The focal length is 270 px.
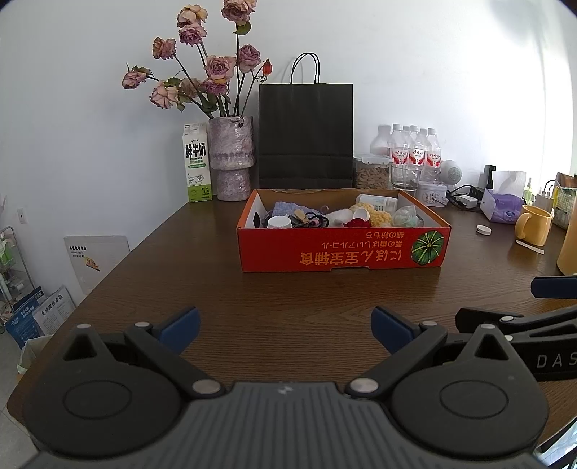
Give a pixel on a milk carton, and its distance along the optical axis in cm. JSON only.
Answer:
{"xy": [197, 162], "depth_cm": 72.5}

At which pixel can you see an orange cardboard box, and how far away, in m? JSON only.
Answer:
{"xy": [338, 249], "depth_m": 0.378}

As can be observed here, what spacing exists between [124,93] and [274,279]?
86.8 cm

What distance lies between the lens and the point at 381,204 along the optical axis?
0.509 meters

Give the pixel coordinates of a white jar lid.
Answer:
[279, 222]

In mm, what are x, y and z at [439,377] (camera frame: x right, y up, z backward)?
(41, -36, -56)

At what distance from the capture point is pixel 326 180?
2.343 feet

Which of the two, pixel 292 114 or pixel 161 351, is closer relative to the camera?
pixel 161 351

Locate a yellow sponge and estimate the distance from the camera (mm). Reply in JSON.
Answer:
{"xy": [378, 217], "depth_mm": 452}

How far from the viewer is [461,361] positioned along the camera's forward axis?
61 millimetres

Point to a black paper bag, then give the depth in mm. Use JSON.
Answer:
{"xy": [306, 135], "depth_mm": 673}

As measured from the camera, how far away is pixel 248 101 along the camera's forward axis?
2.371ft

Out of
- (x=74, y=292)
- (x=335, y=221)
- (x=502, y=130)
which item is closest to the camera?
(x=335, y=221)

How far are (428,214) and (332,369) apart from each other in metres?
0.339

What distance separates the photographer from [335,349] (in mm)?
259

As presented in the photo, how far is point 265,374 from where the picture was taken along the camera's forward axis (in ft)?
0.768

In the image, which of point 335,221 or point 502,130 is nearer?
point 335,221

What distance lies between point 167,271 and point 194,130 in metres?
0.472

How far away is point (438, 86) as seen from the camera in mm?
665

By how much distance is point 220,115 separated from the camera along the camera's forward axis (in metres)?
0.651

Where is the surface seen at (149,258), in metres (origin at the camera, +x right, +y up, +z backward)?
(-0.250, -0.031, -0.449)

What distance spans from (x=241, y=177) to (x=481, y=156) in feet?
2.753
